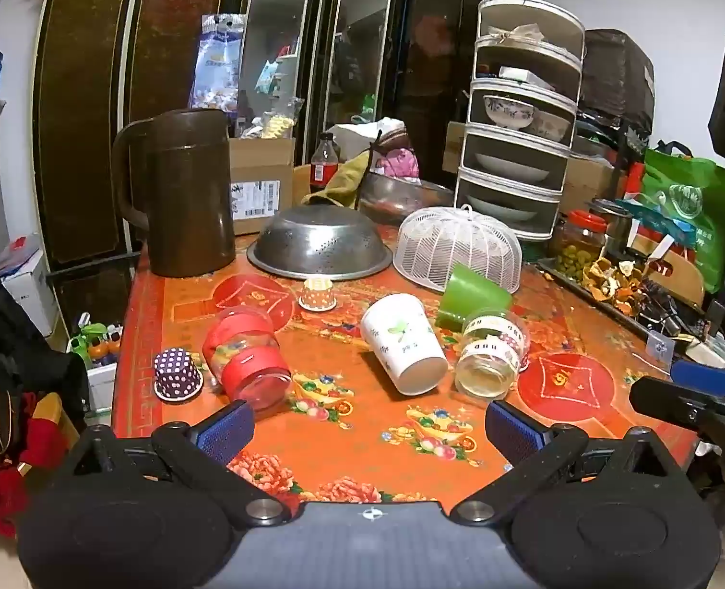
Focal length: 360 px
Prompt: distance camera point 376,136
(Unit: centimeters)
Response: 71.9 cm, roughly.

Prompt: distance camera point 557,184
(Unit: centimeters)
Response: 64.3 cm, roughly.

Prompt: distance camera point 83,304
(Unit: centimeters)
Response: 94.4 cm, roughly.

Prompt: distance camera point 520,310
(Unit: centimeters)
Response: 50.3 cm, roughly.

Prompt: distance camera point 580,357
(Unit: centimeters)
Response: 40.2 cm, roughly.

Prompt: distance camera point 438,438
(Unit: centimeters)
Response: 28.0 cm, roughly.

